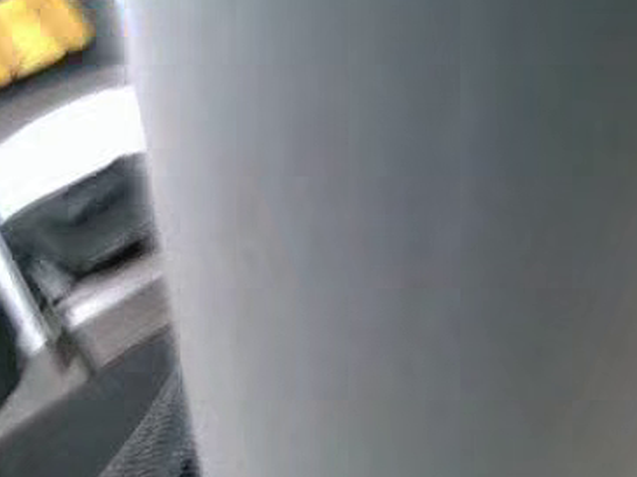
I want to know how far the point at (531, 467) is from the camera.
0.052m from the camera.
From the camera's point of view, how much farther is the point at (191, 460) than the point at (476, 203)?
About 0.021m further away.
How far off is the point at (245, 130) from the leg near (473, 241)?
approx 0.017m
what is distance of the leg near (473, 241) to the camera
It's 0.047m away.
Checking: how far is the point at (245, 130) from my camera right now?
The camera is 0.048m from the point at (245, 130).
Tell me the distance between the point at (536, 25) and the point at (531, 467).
0.032m or so.
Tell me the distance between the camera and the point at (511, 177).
The camera is 0.044m from the point at (511, 177).
